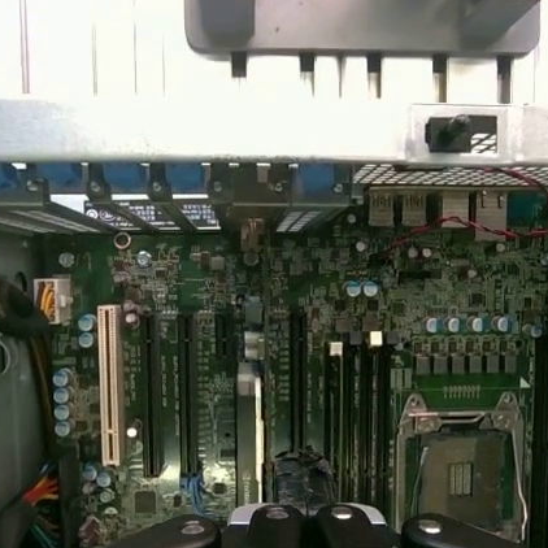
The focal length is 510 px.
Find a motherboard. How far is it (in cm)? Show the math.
Location: (359, 348)
Opposite edges: (55, 374), (535, 365)
Span in the image = sqrt((535 - 55)**2 + (374 - 365)**2) = 480 px
Real span ~ 27.2 cm
Depth = focal length * real span / span in the image = 510 * 27.2 / 480 = 28.9 cm
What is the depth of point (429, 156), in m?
0.137
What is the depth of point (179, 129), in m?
0.132
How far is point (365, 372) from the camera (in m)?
0.289
